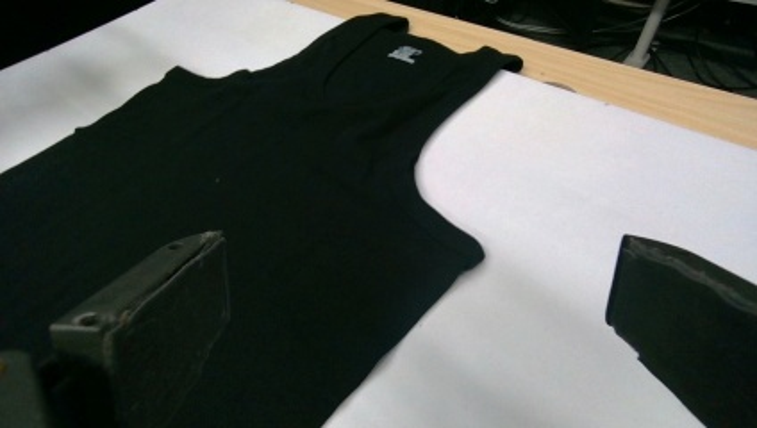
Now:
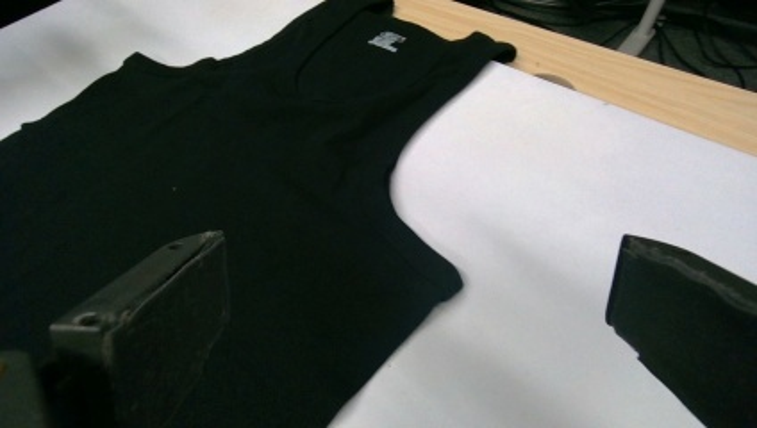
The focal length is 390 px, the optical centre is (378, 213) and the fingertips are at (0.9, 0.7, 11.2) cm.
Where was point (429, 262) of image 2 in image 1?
[453, 237]
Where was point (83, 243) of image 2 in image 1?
[135, 228]
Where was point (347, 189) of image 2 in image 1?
[376, 178]
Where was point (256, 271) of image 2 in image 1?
[296, 248]
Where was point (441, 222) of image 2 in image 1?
[463, 204]
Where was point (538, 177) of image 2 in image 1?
[548, 166]
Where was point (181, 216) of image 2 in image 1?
[225, 203]
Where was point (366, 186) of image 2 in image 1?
[393, 175]
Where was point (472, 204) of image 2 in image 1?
[490, 189]
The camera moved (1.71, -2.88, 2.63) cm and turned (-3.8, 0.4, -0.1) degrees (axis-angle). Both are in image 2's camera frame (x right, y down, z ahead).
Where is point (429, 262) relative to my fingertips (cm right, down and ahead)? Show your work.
Same point in image 1: (453, 237)
Lens distortion: small
Corrected for the turn = (453, 237) rotated by (3.8, -0.4, 0.1) degrees = (450, 211)
Disparity in y = 211 - 262 = -51 px
Pixels from centre = 211 - 213 = -2 px
Depth = (focal length · move down - pixels from centre · move ahead) / disparity = (390 · (-2.88) - (-2) · 2.63) / (-51) = (-1123.2 - (-5.26)) / (-51) = -1117.94 / (-51) = 21.9 cm
Right of the camera = (x - centre x) · depth / focal length = (429 - 378) · 21.9 / 390 = 2.9 cm
Down from the camera = (y - centre y) · depth / focal length = (262 - 213) · 21.9 / 390 = 2.8 cm
Offset = (right, down, depth) - fingertips = (2.9, 2.8, 21.9) - (0.9, 0.7, 11.2) = (2.0, 2.1, 10.7) cm
Between the fingers? no
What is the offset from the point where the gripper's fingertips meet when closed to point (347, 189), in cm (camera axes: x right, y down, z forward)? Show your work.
Same point in image 1: (376, 178)
Lens distortion: small
Corrected for the turn = (376, 178) rotated by (3.8, -0.4, 0.1) degrees = (373, 152)
Disparity in y = 152 - 189 = -37 px
Pixels from centre = 152 - 213 = -61 px
Depth = (focal length · move down - pixels from centre · move ahead) / disparity = (390 · (-2.88) - (-61) · 2.63) / (-37) = (-1123.2 - (-160.43)) / (-37) = -962.77 / (-37) = 26.0 cm
Right of the camera = (x - centre x) · depth / focal length = (347 - 378) · 26.0 / 390 = -2.1 cm
Down from the camera = (y - centre y) · depth / focal length = (189 - 213) · 26.0 / 390 = -1.6 cm
Offset = (right, down, depth) - fingertips = (-2.1, -1.6, 26.0) - (0.9, 0.7, 11.2) = (-3.0, -2.3, 14.8) cm
Between the fingers? no
